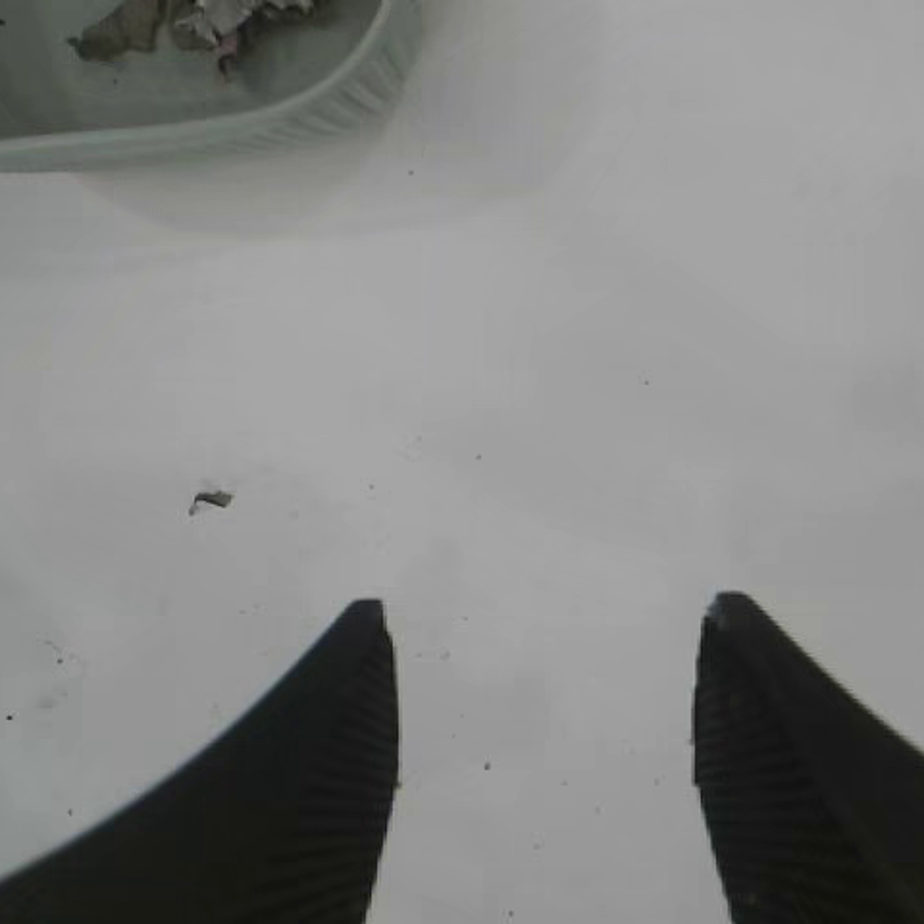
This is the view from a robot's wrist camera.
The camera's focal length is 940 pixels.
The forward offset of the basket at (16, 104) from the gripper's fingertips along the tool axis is 7.7 inches.
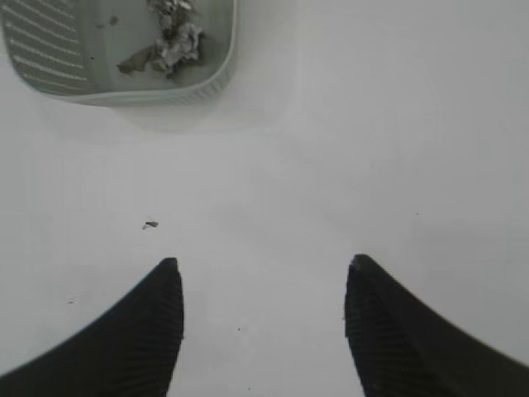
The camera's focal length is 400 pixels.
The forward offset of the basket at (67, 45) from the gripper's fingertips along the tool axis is 9.8 inches.
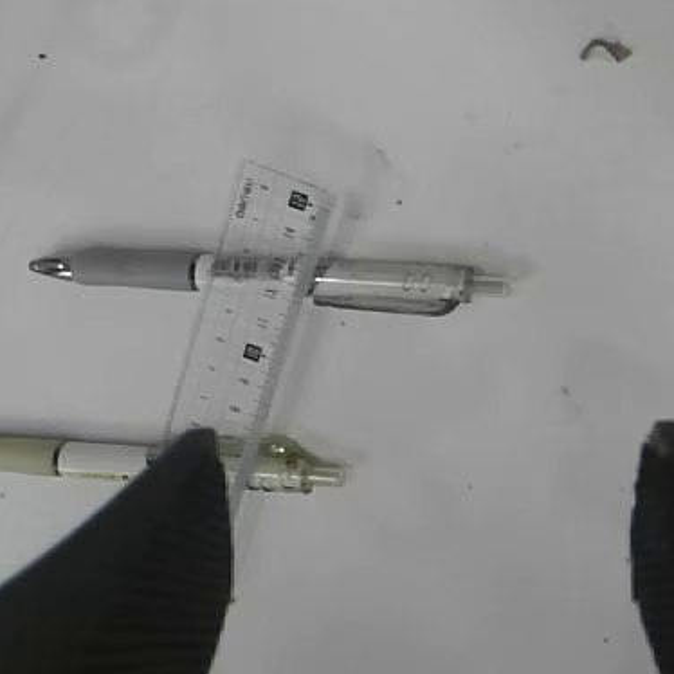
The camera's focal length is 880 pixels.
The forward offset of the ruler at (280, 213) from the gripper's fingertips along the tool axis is 6.0 inches.
